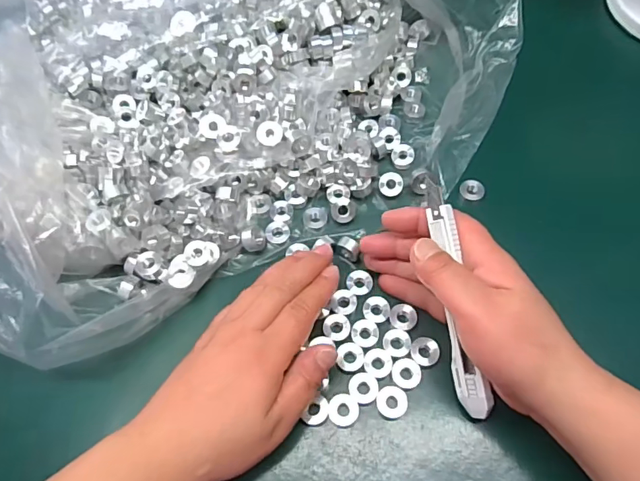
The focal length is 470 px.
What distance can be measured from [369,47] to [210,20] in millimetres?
133

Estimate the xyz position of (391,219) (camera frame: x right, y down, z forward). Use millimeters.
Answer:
(45, -13, 295)

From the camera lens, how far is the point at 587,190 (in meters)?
0.683

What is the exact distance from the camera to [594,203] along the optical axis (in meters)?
0.678

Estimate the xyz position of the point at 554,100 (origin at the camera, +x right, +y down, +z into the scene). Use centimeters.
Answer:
(34.2, -20.4, 68.7)

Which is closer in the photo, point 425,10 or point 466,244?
point 466,244

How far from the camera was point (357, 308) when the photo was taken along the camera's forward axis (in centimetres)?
31.3

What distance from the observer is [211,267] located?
1.075 ft

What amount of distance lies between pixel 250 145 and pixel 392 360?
0.190 metres

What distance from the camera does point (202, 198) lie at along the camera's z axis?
0.342m

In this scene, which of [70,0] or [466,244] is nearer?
[466,244]

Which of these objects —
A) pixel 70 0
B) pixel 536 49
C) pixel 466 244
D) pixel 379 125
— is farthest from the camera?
pixel 536 49

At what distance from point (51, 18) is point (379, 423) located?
436 millimetres

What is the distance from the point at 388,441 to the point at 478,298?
10.7 centimetres

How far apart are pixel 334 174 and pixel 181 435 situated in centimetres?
20.1

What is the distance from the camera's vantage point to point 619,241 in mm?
651

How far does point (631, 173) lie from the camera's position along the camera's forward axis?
2.057 feet

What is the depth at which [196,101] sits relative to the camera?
377 millimetres

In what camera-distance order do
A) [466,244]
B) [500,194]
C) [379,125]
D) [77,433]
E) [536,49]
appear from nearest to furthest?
[466,244], [77,433], [379,125], [536,49], [500,194]

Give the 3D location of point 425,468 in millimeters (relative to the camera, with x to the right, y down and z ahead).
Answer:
(61, 132, 273)

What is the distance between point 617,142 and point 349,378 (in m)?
0.557

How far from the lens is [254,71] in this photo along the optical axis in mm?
361

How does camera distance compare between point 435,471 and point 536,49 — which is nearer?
point 435,471
